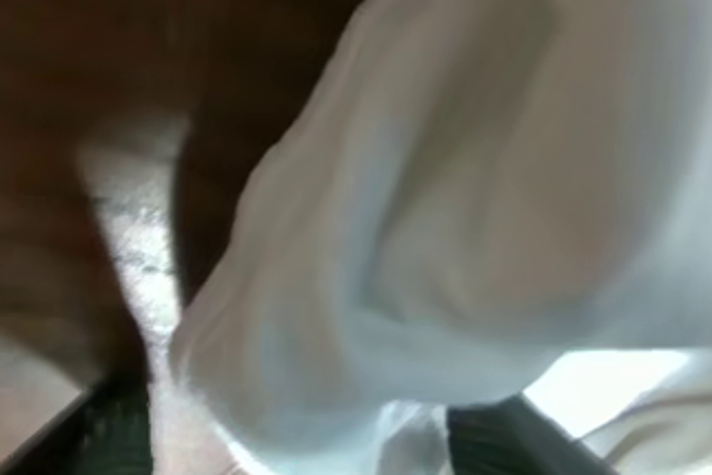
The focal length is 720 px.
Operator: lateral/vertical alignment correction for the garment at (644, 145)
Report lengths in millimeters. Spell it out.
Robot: right thirty-one millimetres and up forty-five millimetres
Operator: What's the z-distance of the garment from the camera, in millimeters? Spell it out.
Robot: sixty-three millimetres
